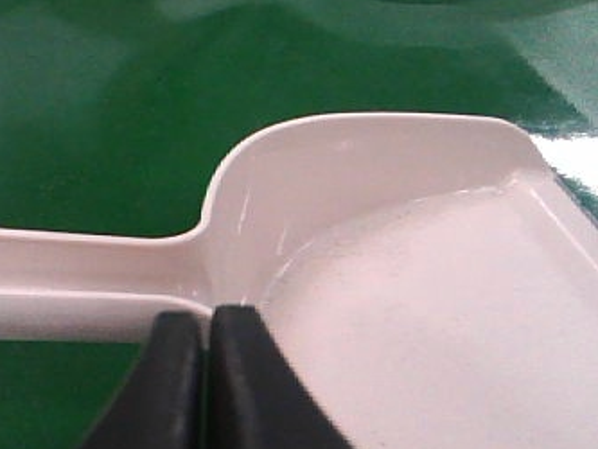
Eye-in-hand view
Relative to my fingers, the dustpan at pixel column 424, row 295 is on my right.
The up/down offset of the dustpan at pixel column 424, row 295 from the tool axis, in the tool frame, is 93 mm down.
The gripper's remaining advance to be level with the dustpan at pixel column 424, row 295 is 173 mm.
